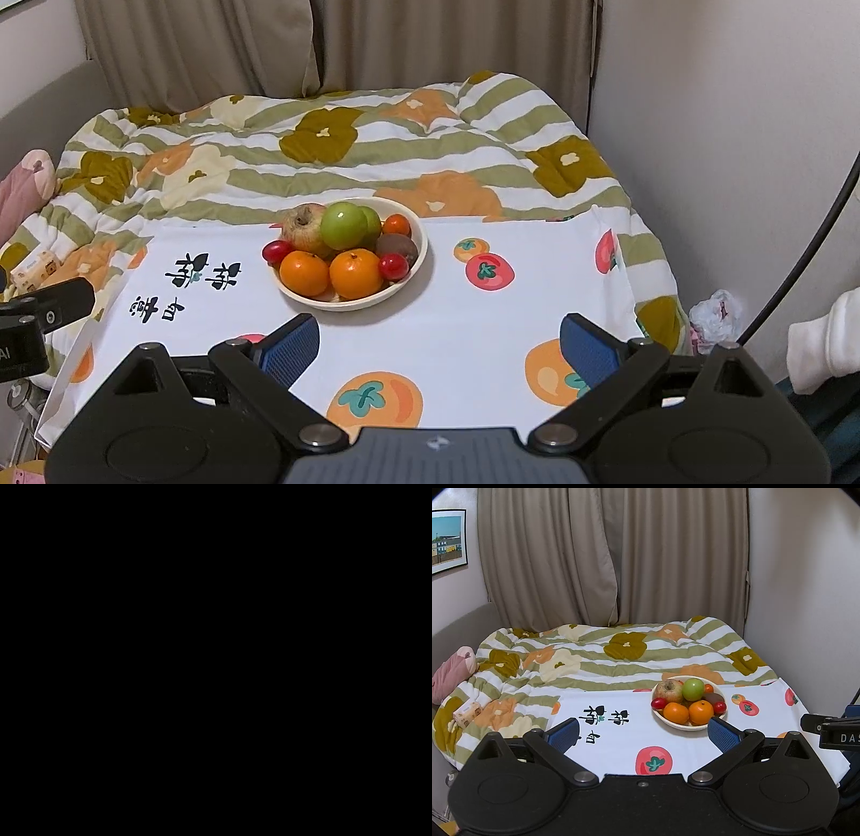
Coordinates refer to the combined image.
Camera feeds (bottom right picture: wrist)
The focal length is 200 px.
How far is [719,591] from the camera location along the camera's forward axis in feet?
4.652

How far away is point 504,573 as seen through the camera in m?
1.193

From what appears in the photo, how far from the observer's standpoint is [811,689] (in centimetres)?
78.6

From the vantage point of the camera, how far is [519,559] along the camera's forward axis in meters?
1.157

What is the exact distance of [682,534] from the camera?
1.161 m

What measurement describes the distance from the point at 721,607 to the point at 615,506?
1.148m

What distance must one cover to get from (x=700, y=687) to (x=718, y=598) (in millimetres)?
1279

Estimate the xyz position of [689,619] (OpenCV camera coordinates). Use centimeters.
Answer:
(37.2, -44.3, 154.2)

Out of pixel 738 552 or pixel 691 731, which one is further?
pixel 738 552

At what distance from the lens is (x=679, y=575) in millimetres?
1346

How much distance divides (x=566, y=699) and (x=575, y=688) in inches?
14.09

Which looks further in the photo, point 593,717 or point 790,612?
point 790,612

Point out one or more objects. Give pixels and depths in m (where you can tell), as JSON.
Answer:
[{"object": "green apple", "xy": [693, 689], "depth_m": 0.452}, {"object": "pink plush", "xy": [448, 675]}, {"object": "cream bowl", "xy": [722, 713]}, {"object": "tissue pack", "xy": [468, 711]}, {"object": "striped flower quilt", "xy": [619, 654], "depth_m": 1.120}, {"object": "white fruit-print cloth", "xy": [619, 745], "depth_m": 0.424}]

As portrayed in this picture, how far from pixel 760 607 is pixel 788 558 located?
0.465 meters

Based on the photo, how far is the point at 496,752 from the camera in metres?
0.074

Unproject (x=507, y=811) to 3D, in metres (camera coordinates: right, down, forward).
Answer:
(-0.039, 0.039, 0.036)

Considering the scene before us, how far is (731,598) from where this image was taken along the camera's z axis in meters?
1.436

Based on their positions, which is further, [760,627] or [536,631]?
[536,631]
